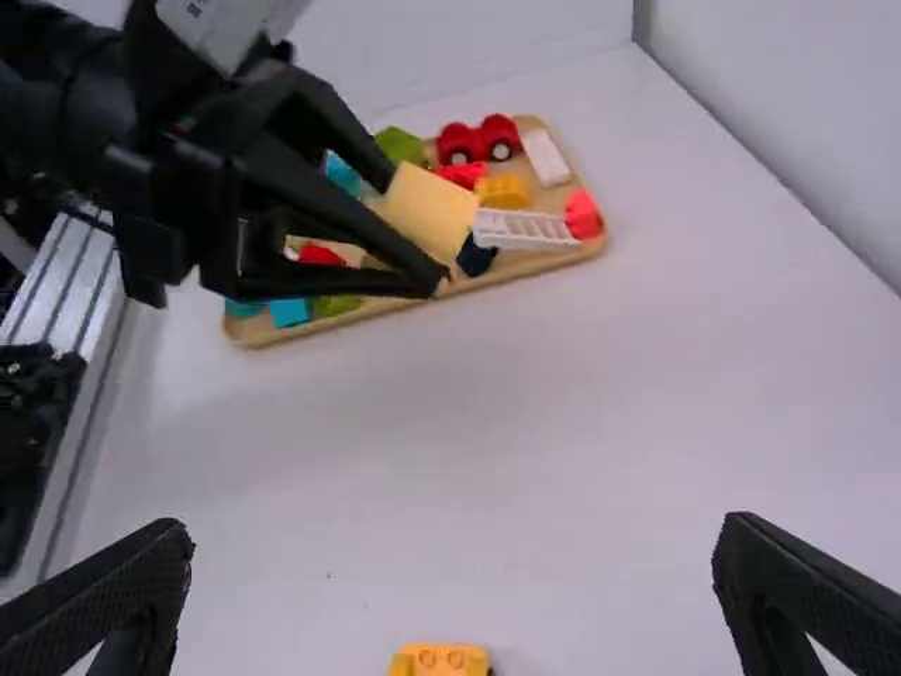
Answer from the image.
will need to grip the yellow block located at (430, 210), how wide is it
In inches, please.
About 1.3 in
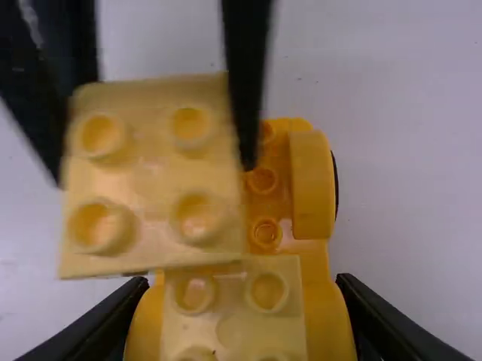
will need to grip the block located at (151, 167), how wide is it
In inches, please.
About 1.3 in
